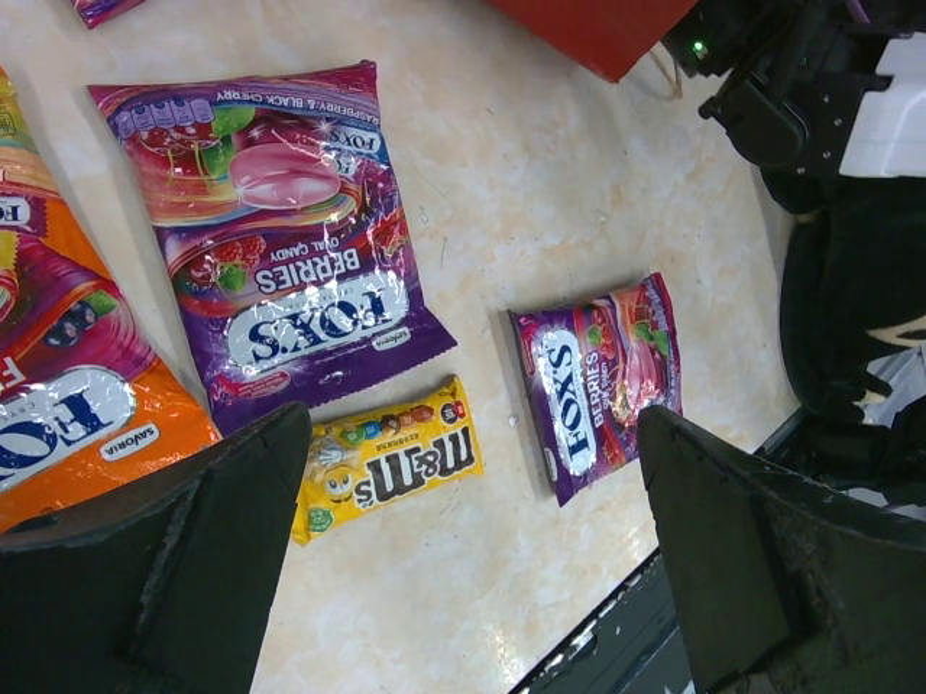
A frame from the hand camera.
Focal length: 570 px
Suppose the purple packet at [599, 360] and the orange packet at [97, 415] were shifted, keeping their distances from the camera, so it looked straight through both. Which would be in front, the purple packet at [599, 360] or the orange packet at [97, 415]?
the orange packet

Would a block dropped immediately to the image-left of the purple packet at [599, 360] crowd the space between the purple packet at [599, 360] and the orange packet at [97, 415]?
yes

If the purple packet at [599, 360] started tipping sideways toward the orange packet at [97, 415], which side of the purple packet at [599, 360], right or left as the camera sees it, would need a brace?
left

